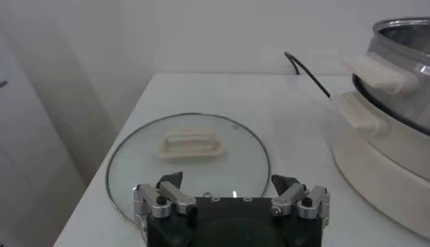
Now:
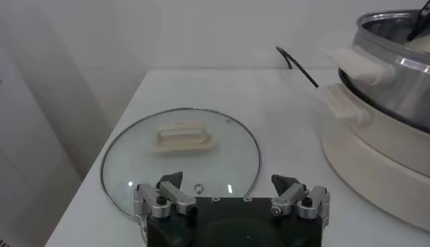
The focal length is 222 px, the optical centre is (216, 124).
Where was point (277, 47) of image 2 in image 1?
[285, 52]
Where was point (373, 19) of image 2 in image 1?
[389, 26]
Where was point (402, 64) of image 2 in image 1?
[422, 71]
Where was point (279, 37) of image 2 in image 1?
[288, 43]
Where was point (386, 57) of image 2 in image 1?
[405, 64]
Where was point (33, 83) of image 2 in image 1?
[40, 85]
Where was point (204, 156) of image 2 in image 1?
[212, 163]
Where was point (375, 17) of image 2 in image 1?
[391, 23]
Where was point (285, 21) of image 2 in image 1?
[294, 26]
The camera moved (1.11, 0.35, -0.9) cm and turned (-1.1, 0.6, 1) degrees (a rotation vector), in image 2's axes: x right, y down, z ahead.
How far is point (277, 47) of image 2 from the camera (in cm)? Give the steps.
Match in image 1: (285, 52)
Lens distortion: small
With the camera's turn undone = (285, 52) rotated by (1.1, -0.6, -1) degrees = (282, 46)
Shift in x = 282 - 277 = 5 px, too small to triangulate
Depth by eye: about 65.2 cm
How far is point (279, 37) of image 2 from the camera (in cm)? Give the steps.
Match in image 1: (288, 43)
Lens distortion: small
With the camera's turn undone = (288, 43) rotated by (1.1, -0.6, -1) degrees = (284, 37)
Shift in x = 284 - 279 = 5 px, too small to triangulate
Depth by eye: about 63.7 cm
